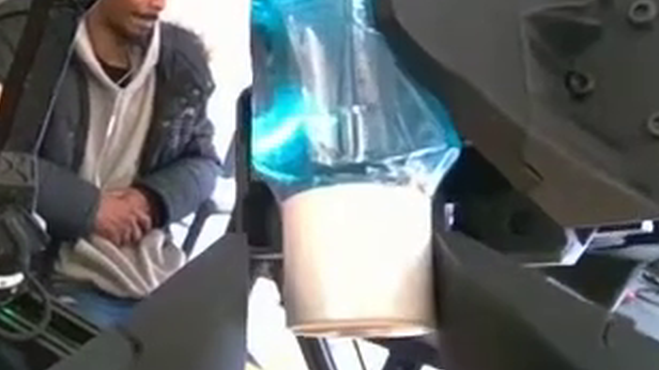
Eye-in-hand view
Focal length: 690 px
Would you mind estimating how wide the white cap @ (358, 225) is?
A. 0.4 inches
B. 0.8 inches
B
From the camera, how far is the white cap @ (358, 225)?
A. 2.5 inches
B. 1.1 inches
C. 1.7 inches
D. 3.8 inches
D
